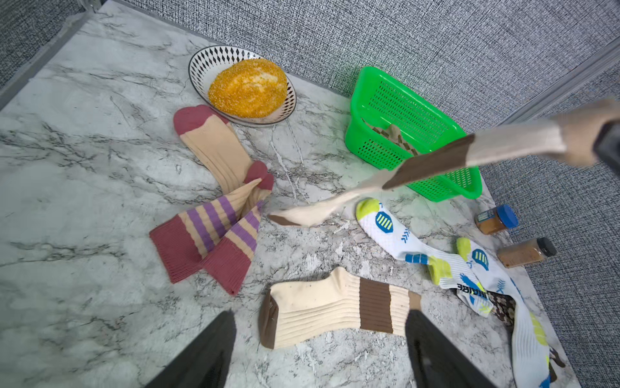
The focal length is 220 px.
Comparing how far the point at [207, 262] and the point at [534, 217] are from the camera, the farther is the point at [534, 217].
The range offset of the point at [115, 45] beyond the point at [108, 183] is 9.7 cm.
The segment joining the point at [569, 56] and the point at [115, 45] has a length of 110.8 cm.
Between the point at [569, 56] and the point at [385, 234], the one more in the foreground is the point at [385, 234].
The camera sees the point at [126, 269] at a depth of 25.8 cm.
